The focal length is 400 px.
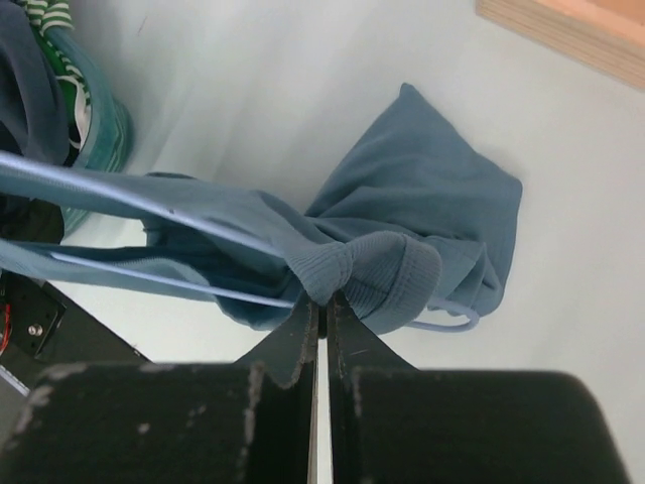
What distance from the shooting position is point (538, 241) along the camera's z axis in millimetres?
355

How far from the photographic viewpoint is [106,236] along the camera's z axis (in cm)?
44.8

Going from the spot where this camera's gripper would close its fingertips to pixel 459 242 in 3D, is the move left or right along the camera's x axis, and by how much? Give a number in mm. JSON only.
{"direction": "right", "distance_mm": 114}

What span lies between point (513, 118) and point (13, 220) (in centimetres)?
47.0

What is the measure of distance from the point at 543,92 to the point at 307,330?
0.37 meters

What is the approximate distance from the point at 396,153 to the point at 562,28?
168 mm

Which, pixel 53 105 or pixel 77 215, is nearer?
pixel 53 105

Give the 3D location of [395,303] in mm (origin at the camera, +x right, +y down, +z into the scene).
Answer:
(27, 23, 155)

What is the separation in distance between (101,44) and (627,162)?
1.847 ft

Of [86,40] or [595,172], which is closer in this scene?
[595,172]

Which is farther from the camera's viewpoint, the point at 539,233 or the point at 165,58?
the point at 165,58

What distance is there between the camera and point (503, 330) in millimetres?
359

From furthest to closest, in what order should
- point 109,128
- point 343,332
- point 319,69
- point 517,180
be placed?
point 319,69 → point 109,128 → point 517,180 → point 343,332

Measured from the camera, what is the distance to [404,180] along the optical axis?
0.35 meters

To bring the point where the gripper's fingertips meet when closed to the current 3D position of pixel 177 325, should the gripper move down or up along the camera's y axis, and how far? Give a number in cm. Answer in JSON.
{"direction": "down", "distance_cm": 7.1}

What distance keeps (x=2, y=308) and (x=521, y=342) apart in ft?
1.86

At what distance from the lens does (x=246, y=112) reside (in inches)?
16.39

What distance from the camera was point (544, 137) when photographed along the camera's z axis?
355 mm

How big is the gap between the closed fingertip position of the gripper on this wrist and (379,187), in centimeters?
22.9

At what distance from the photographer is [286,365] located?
7.6cm

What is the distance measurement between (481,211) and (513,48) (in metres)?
0.16

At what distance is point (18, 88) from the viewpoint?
344mm

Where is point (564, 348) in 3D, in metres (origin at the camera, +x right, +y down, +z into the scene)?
(0.212, 0.092, 0.348)

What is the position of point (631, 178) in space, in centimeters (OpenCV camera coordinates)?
(26.6, -5.7, 34.0)

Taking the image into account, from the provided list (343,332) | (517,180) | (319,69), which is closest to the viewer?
(343,332)

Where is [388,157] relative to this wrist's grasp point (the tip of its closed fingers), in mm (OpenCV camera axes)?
(58, -97, 214)

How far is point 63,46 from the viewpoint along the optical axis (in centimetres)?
36.8
